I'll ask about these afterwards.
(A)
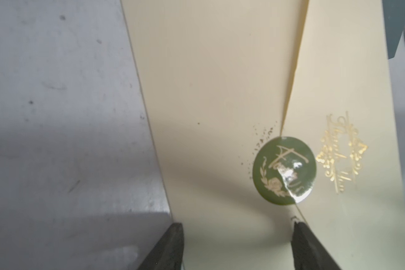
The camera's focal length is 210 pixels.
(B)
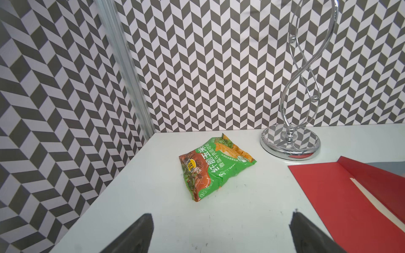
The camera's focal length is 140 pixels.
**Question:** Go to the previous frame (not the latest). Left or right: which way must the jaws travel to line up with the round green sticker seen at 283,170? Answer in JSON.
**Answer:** {"answer": "right"}

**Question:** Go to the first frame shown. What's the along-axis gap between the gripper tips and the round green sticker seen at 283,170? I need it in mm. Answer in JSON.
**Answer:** {"answer_mm": 13}

